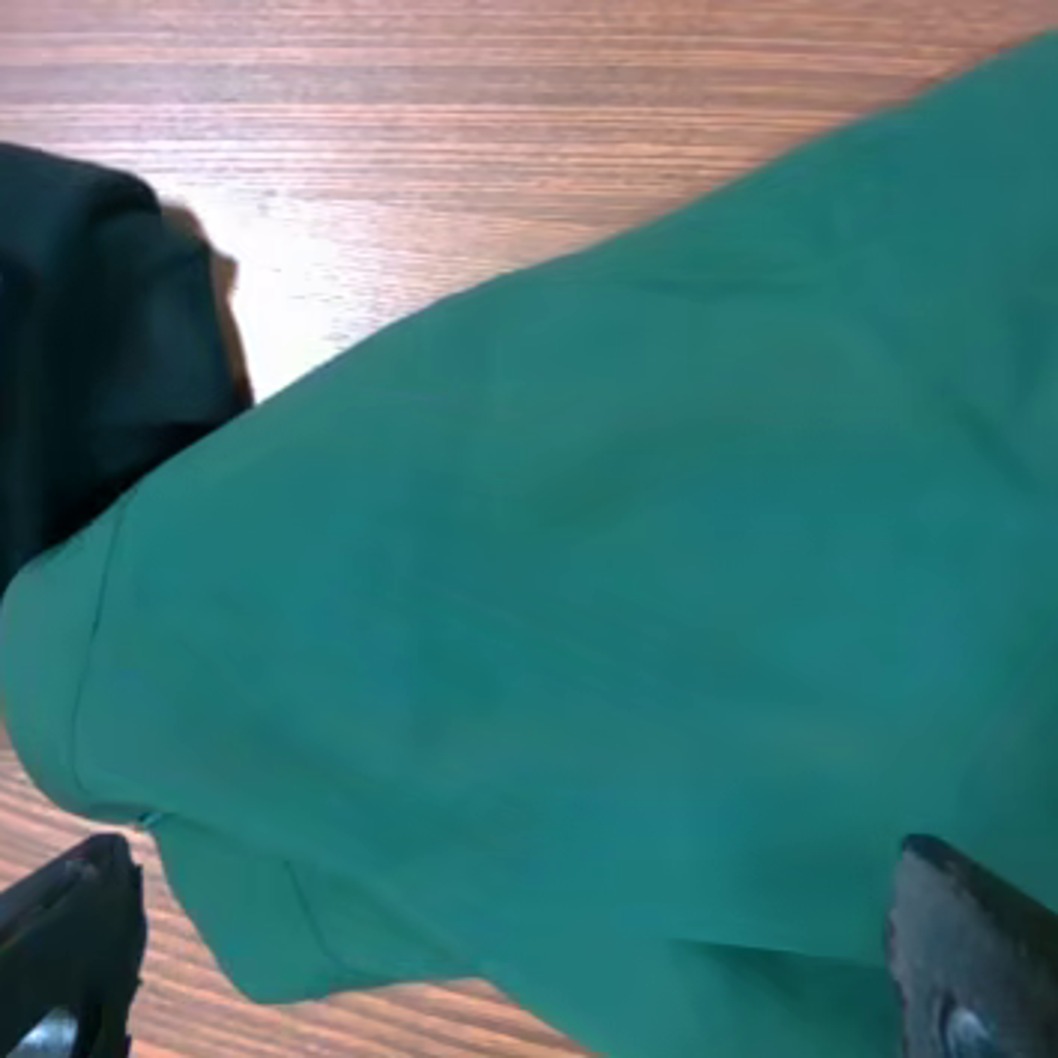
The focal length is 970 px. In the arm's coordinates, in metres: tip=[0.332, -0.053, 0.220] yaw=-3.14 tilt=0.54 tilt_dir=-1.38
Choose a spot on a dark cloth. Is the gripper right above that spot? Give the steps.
Dark cloth: pixel (106, 390)
Spot straight below the gripper: (590, 703)
Gap right in the image ≈ -0.158 m
Gap up in the image ≈ 0.097 m
Image right, in the arm's axes = (cos(yaw), sin(yaw)) = (cos(-3.14), sin(-3.14)) = (-1.000, -0.002)
Image up, in the arm's axes = (-sin(yaw), cos(yaw)) = (0.002, -1.000)
Move = gap right · image right + gap up · image up = -0.158 · (-1.000, -0.002) + 0.097 · (0.002, -1.000) = (0.158, -0.097) m
Target = tip + move = (0.332, -0.053) + (0.158, -0.097) = (0.490, -0.150) m
Length of the move = √(0.158² + (-0.097)²) = 0.185 m
Lined up (within 0.02 m)? 0.185 ≥ 0.02, so no
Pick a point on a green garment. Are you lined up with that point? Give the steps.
Green garment: pixel (895, 509)
Spot straight below the gripper: (590, 703)
Gap right in the image ≈ 0.092 m
Gap up in the image ≈ 0.061 m
Image right, in the arm's axes = (cos(yaw), sin(yaw)) = (cos(-3.14), sin(-3.14)) = (-1.000, -0.002)
Image up, in the arm's axes = (-sin(yaw), cos(yaw)) = (0.002, -1.000)
Move = gap right · image right + gap up · image up = 0.092 · (-1.000, -0.002) + 0.061 · (0.002, -1.000) = (-0.092, -0.061) m
Target = tip + move = (0.332, -0.053) + (-0.092, -0.061) = (0.240, -0.114) m
Length of the move = √((-0.092)² + (-0.061)²) = 0.110 m
Lined up (within 0.02 m)? 0.110 ≥ 0.02, so no
